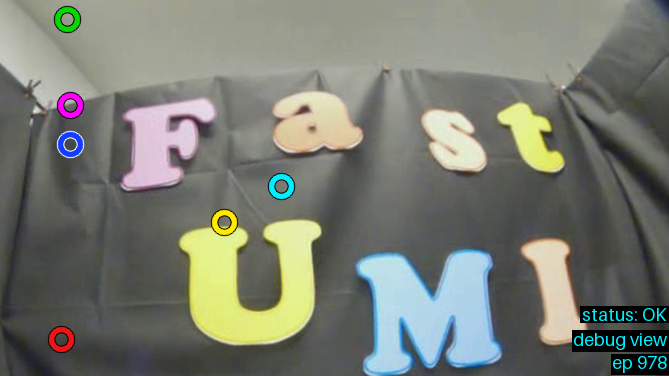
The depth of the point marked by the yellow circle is 100.5 cm.
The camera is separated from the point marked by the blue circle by 111.4 cm.
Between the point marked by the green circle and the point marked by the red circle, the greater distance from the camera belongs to the point marked by the green circle.
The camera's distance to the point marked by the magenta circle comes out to 121.3 cm.
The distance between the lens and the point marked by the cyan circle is 108.9 cm.
